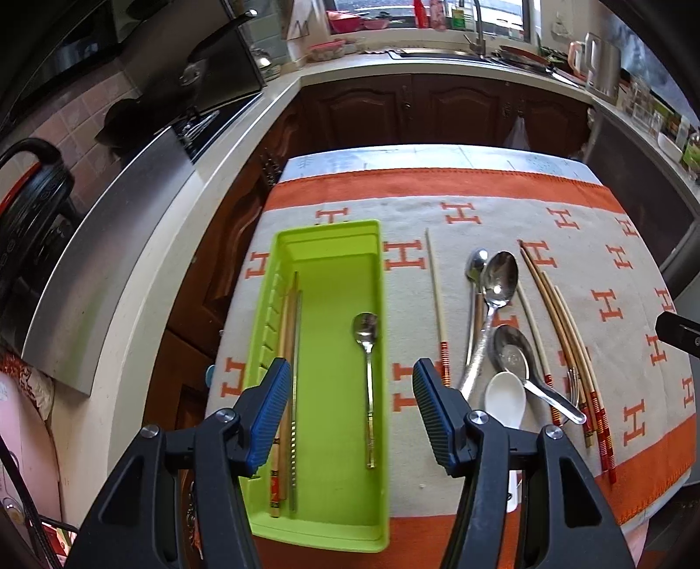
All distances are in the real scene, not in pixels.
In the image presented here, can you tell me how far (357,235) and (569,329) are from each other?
0.850ft

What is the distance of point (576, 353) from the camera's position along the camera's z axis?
0.650 ft

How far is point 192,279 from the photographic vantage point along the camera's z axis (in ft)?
1.000

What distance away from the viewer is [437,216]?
0.329 m

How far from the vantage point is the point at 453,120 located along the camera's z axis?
2.385 feet

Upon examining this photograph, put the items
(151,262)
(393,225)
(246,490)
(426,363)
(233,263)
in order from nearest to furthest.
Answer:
(426,363) < (246,490) < (151,262) < (393,225) < (233,263)

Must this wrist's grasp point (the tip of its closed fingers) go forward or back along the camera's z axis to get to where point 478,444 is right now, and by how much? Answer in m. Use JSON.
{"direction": "back", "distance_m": 0.065}

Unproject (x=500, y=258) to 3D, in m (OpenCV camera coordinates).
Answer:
(0.164, -0.040, 0.256)

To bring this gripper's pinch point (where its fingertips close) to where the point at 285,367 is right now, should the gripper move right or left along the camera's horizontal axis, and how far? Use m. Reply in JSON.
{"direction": "left", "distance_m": 0.028}

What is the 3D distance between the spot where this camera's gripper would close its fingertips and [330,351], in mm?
127

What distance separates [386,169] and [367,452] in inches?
15.66

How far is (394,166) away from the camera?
1.352 ft

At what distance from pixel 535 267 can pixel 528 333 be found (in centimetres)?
8.8

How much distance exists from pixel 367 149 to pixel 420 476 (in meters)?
0.513

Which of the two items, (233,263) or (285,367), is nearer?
(285,367)

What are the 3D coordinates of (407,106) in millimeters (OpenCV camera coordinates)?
(193, -622, 709)

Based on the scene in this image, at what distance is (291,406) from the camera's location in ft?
0.748

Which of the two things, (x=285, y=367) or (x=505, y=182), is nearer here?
(x=285, y=367)

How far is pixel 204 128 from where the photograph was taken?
1.586ft

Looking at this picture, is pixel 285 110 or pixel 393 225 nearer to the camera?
pixel 393 225

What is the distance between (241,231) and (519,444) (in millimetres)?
466

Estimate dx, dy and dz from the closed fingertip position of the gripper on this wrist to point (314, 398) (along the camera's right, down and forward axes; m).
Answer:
(-0.031, 0.058, 0.102)

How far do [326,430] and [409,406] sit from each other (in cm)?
7.6

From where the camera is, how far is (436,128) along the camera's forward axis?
2.499 ft

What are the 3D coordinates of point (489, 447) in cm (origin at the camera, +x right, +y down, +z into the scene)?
(4.0, 4.3, 6.0)

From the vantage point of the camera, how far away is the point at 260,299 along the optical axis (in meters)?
0.246

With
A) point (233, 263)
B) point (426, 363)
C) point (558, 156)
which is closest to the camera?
point (426, 363)
